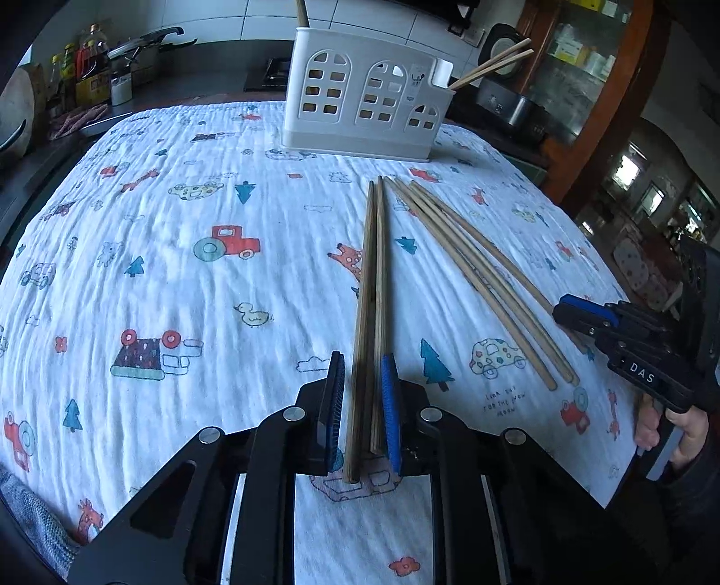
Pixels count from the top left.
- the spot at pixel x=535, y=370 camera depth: 16.3 cm
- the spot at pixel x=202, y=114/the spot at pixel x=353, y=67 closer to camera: the spot at pixel x=353, y=67
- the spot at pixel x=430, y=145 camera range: 31.7 cm
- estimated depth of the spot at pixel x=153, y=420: 9.1 cm
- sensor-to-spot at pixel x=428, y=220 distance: 22.8 cm
